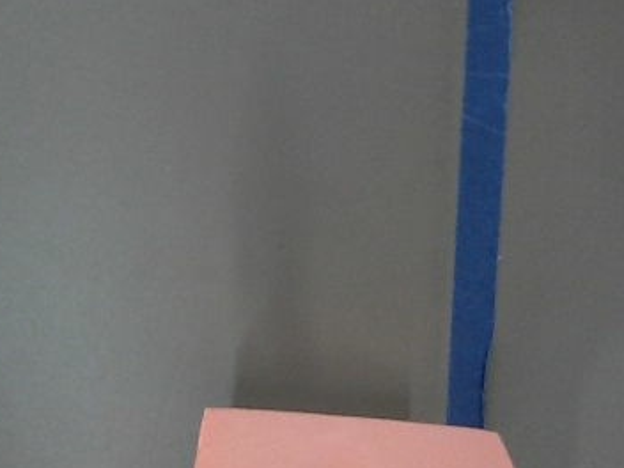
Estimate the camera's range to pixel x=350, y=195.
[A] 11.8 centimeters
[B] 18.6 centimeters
[B] 18.6 centimeters
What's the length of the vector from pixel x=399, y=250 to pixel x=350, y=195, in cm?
1.7 centimeters
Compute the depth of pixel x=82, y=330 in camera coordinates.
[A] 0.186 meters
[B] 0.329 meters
[A] 0.186 meters
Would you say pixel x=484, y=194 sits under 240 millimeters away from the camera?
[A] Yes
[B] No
[A] Yes
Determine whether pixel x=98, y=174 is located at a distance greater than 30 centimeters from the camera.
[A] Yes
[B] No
[B] No
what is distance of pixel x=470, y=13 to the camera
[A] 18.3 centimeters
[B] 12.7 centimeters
[A] 18.3 centimeters
